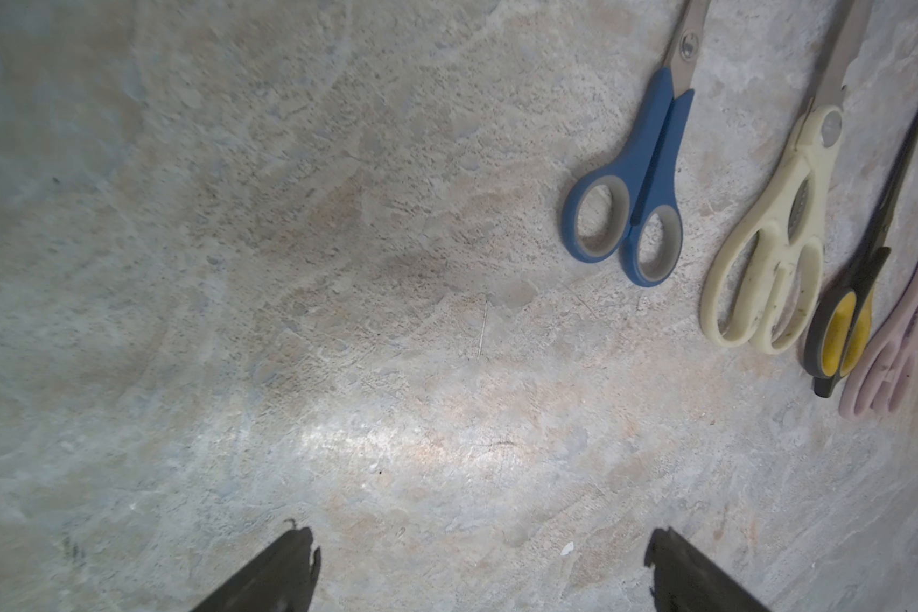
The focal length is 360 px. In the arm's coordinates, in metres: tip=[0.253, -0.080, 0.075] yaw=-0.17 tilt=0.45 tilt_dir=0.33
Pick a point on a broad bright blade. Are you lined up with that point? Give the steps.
Broad bright blade: pixel (843, 50)
Going straight down, the gripper lands at: (424, 426)
Gap right in the image ≈ 0.215 m
Gap up in the image ≈ 0.156 m
Image right, in the arm's axes = (cos(yaw), sin(yaw)) = (cos(-0.17), sin(-0.17)) = (0.986, -0.169)
Image up, in the arm's axes = (-sin(yaw), cos(yaw)) = (0.169, 0.986)
Move = gap right · image right + gap up · image up = 0.215 · (0.986, -0.169) + 0.156 · (0.169, 0.986) = (0.238, 0.117) m
Target = tip + move = (0.253, -0.080) + (0.238, 0.117) = (0.491, 0.037) m
Distance to move = √(0.238² + 0.117²) = 0.265 m
Lined up (within 0.02 m)? 0.265 ≥ 0.02, so no
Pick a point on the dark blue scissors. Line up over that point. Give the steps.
Dark blue scissors: pixel (635, 178)
Going straight down, the gripper lands at: (424, 426)
Gap right in the image ≈ 0.091 m
Gap up in the image ≈ 0.095 m
Image right, in the arm's axes = (cos(yaw), sin(yaw)) = (cos(-0.17), sin(-0.17)) = (0.986, -0.169)
Image up, in the arm's axes = (-sin(yaw), cos(yaw)) = (0.169, 0.986)
Move = gap right · image right + gap up · image up = 0.091 · (0.986, -0.169) + 0.095 · (0.169, 0.986) = (0.106, 0.078) m
Target = tip + move = (0.253, -0.080) + (0.106, 0.078) = (0.359, -0.002) m
Distance to move = √(0.106² + 0.078²) = 0.132 m
Lined up before the move (within 0.02 m)? 0.132 ≥ 0.02, so no
